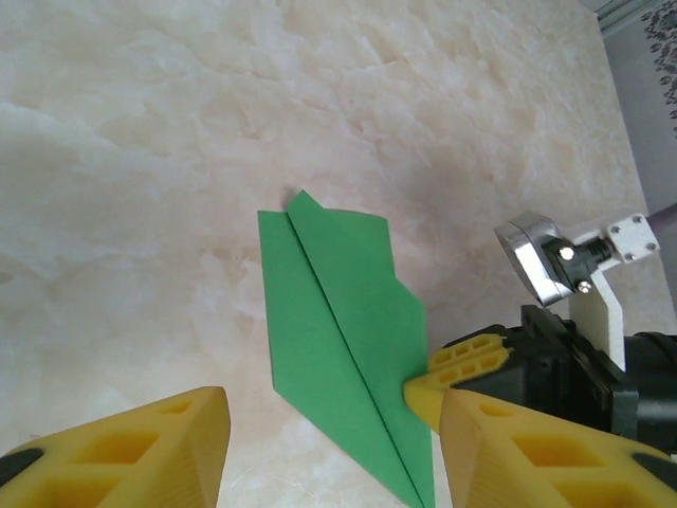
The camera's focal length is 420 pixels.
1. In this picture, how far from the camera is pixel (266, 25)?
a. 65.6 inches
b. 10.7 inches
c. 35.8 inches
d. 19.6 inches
b
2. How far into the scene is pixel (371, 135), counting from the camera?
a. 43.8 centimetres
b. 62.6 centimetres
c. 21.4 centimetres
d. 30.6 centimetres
d
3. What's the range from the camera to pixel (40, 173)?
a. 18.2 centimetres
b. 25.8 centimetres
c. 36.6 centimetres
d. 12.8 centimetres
a
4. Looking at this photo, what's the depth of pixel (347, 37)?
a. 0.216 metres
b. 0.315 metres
b
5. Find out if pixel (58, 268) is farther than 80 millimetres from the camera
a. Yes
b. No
a
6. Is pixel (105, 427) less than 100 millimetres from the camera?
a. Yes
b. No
a
